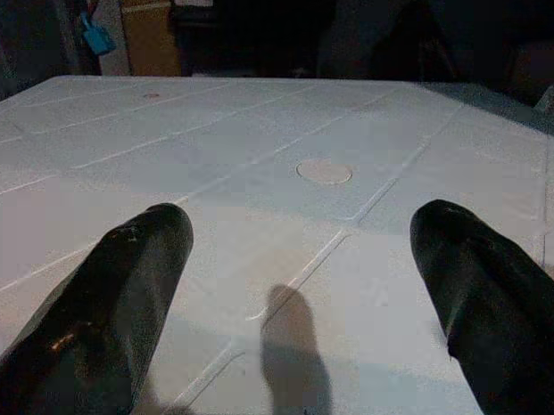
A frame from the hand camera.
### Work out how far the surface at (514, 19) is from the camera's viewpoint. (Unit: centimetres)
88

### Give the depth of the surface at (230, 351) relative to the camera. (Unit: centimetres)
16

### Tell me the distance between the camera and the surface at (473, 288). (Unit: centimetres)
7

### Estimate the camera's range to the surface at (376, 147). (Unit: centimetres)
38

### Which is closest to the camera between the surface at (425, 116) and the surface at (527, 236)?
surface at (527, 236)

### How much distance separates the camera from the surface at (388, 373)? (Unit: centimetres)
15

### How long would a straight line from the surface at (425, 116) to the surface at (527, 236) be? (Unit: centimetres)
29

